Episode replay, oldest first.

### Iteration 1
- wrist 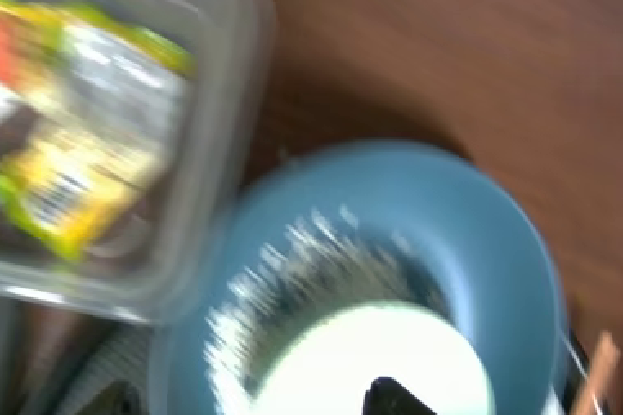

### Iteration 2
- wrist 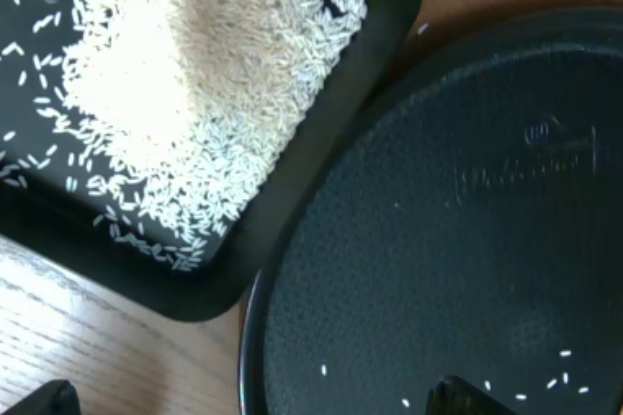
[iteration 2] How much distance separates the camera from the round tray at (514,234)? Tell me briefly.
About 29.8 centimetres.
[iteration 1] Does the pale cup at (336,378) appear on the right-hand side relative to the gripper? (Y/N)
Y
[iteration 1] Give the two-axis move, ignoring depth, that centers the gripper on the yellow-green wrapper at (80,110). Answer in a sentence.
The offset is 7.4 centimetres left and 1.4 centimetres up.
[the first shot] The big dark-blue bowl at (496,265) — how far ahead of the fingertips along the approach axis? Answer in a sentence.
It's 16.5 centimetres.
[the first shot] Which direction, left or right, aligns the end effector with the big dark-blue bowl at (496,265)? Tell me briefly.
Right!
